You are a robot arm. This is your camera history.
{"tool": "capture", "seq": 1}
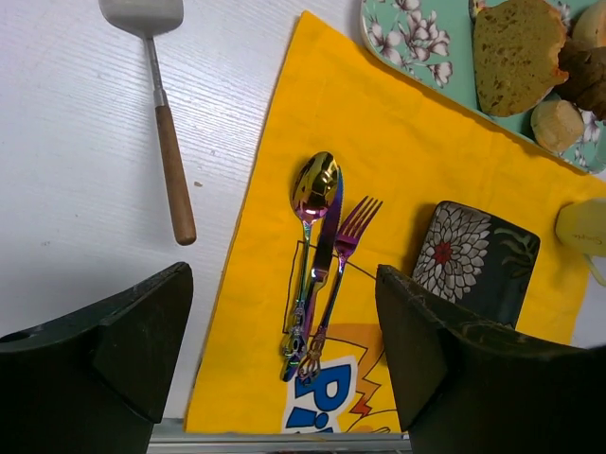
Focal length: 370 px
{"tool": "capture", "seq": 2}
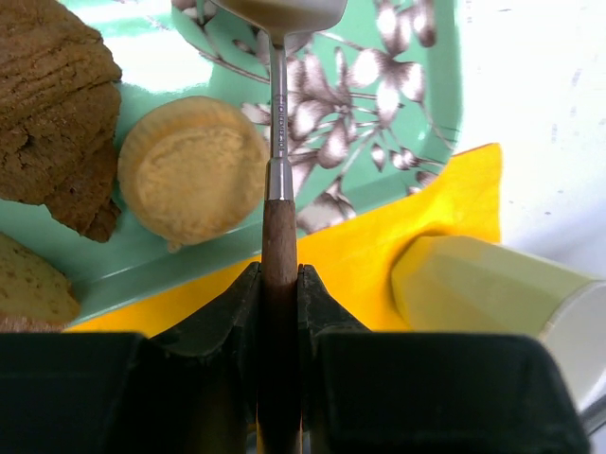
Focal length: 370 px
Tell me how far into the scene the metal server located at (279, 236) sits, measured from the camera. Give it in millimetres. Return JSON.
{"value_mm": 122}
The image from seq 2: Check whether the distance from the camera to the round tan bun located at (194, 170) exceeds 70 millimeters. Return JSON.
{"value": true}
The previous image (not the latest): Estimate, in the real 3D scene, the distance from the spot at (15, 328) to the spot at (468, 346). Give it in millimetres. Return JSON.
{"value_mm": 318}
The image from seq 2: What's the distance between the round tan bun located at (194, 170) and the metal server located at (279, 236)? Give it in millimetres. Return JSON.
{"value_mm": 53}
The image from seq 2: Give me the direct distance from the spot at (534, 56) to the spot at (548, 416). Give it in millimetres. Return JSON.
{"value_mm": 316}
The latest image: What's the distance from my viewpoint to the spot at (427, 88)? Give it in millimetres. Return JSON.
{"value_mm": 232}
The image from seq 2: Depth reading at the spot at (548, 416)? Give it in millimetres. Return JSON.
{"value_mm": 30}
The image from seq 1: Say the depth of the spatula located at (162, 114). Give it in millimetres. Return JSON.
{"value_mm": 257}
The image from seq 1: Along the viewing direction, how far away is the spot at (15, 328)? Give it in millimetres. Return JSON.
{"value_mm": 272}
